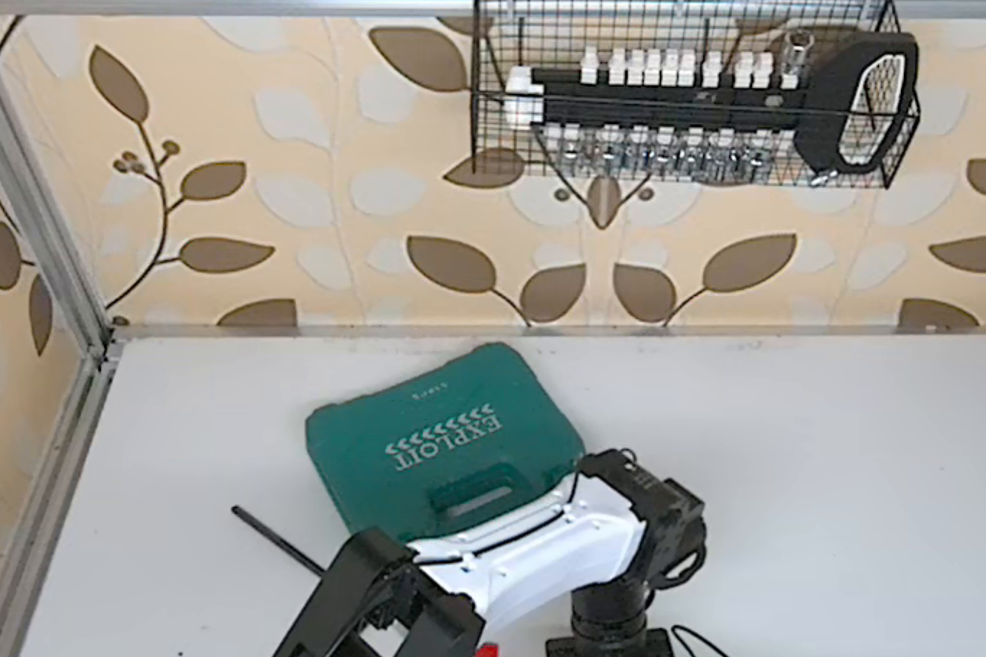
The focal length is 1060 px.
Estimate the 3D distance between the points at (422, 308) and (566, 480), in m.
0.58
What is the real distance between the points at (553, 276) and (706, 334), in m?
0.19
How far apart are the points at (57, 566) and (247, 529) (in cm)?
18.8
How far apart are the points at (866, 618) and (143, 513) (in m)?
0.72
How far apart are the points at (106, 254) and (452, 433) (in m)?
0.46
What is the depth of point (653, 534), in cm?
72.0
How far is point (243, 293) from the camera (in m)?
1.23
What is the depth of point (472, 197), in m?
1.11
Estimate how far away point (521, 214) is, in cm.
114.1
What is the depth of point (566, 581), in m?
0.67
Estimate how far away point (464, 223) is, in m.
1.14
